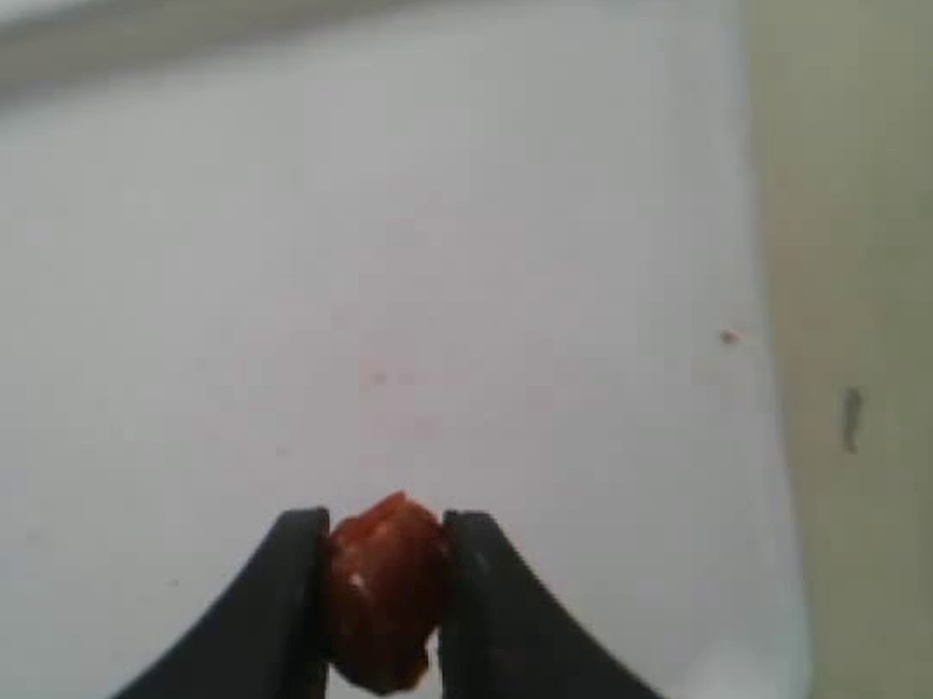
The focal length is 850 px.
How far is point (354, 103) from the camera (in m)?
0.170
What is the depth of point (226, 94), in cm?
17.2
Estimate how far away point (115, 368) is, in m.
0.182
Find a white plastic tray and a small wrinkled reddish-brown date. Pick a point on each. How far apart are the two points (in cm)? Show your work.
White plastic tray: at (203, 255), depth ≈ 17.7 cm
Small wrinkled reddish-brown date: at (389, 554), depth ≈ 11.1 cm
Offset across the image ≈ 6.0 cm
Depth offset = 17.7 − 11.1 = 6.6 cm
Straight-line distance = √(offset across the image² + depth offset²) = √(6.0² + 6.6²) = 8.9 cm
